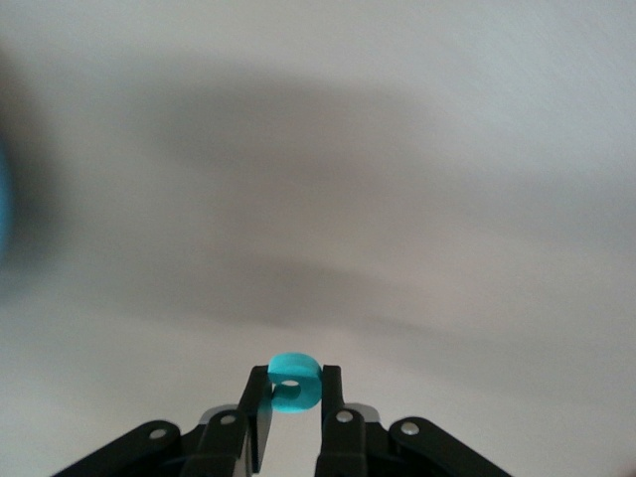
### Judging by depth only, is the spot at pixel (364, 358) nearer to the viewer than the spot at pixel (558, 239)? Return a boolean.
false

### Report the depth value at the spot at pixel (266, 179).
around 19 centimetres

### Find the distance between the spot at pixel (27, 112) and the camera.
around 19 centimetres

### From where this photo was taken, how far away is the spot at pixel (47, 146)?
around 20 centimetres

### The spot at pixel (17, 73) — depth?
around 19 centimetres

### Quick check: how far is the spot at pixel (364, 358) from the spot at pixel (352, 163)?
around 11 centimetres

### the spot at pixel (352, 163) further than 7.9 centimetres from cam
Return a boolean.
true

